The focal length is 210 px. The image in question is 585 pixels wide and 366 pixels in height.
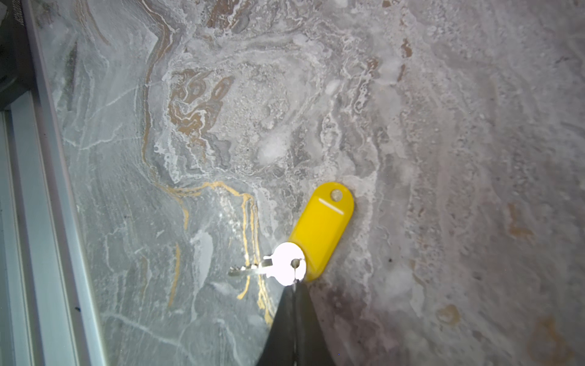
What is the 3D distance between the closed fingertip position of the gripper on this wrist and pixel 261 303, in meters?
0.02

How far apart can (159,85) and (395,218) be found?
17.5 centimetres

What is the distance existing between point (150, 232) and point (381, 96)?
15.4 cm

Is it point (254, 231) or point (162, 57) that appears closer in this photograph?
point (254, 231)

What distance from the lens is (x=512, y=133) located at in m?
0.10

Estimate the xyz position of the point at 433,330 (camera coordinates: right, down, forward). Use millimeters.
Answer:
(59, 61, 87)

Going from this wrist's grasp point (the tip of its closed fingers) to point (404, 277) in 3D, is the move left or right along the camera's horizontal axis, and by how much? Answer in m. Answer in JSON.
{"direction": "right", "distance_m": 0.051}

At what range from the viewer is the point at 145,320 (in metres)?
0.11

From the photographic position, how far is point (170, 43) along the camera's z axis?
0.511ft

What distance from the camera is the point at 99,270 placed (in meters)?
0.12

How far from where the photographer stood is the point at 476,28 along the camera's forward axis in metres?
0.11

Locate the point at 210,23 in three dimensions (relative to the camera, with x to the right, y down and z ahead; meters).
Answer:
(-0.062, -0.108, 0.152)

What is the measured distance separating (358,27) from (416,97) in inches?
2.18

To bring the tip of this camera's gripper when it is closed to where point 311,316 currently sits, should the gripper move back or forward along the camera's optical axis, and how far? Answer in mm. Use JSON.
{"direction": "back", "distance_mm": 22}

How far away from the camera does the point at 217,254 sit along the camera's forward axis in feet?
0.37

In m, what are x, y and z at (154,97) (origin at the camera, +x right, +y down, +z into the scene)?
(-0.101, -0.055, 0.147)

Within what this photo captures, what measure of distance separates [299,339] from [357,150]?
0.273 ft

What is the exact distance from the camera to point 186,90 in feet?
0.47

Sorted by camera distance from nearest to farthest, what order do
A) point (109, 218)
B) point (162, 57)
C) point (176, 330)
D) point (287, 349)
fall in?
point (287, 349)
point (176, 330)
point (109, 218)
point (162, 57)

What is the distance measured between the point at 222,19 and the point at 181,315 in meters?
0.18

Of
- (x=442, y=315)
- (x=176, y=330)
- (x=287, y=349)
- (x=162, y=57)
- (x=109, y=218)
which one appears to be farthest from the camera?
(x=162, y=57)

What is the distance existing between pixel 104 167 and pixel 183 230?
0.258 ft

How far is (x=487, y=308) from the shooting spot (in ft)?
0.28

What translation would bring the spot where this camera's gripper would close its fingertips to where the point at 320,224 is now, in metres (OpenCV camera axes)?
(0.014, -0.029, 0.006)

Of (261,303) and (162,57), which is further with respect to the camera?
(162,57)

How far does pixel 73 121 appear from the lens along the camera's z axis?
15.8 centimetres

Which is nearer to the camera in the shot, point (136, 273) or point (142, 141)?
point (136, 273)
